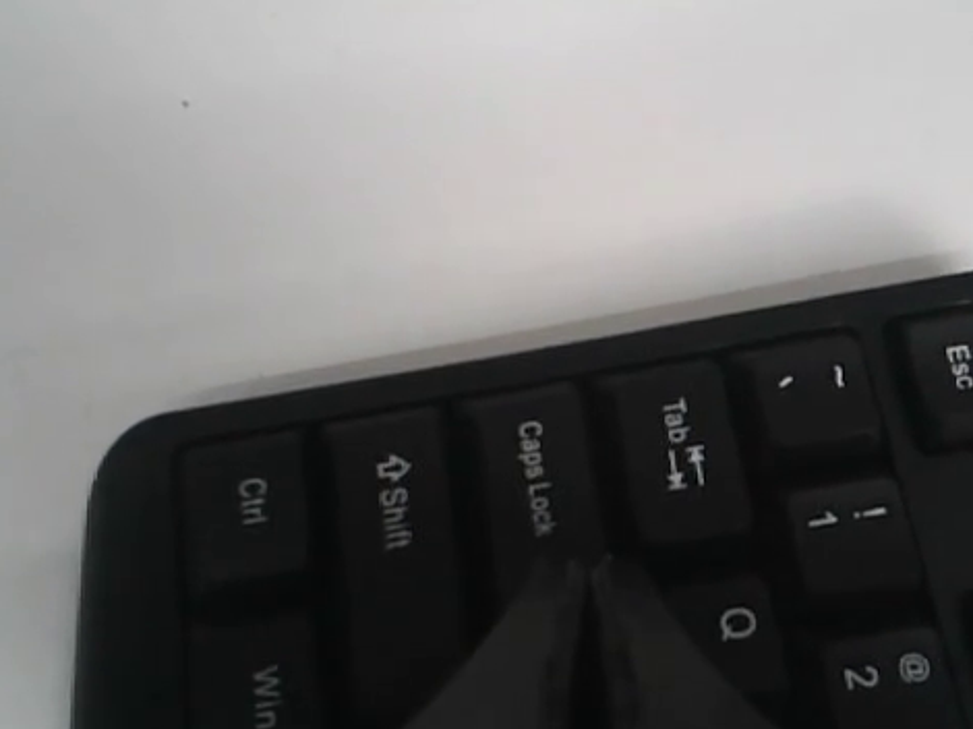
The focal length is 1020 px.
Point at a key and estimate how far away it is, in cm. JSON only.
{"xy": [688, 496], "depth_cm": 13.1}
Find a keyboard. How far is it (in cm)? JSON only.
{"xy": [872, 493], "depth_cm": 13.0}
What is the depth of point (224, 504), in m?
0.136
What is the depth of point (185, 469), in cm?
13.9
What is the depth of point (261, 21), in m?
0.179
